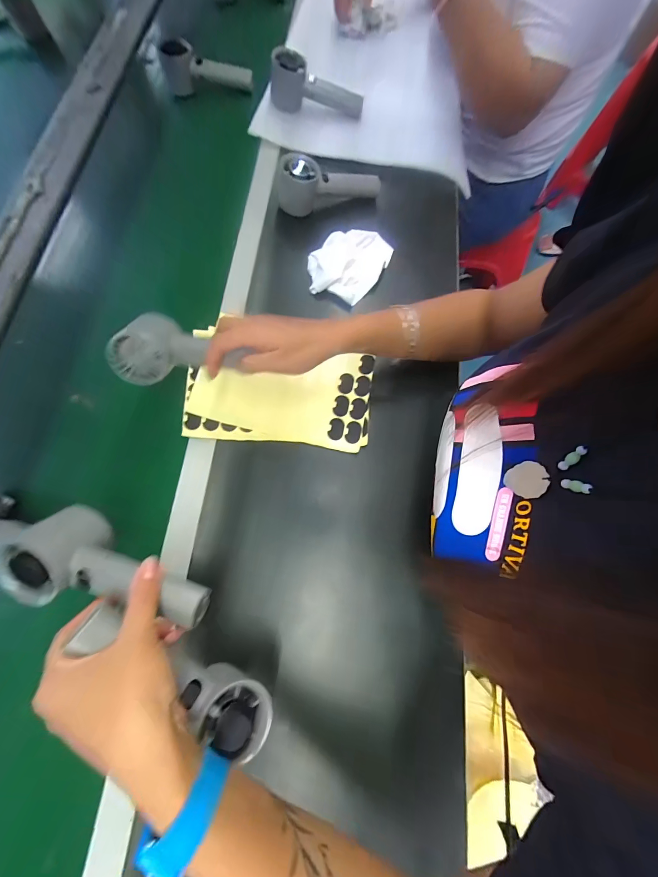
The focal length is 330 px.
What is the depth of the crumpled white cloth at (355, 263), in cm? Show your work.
Opposite edges: (307, 262), (389, 262)
True size: about 12.0 cm
Size in the image = 389 - 307 = 82 px
Distance from the camera = focal length * true size / size in the image = 330 * 12.0 / 82 = 48.3 cm
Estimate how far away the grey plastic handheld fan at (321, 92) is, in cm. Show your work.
Opposite edges: (270, 97), (363, 97)
True size: about 15.1 cm
Size in the image = 363 - 270 = 93 px
Distance from the camera = focal length * true size / size in the image = 330 * 15.1 / 93 = 53.6 cm
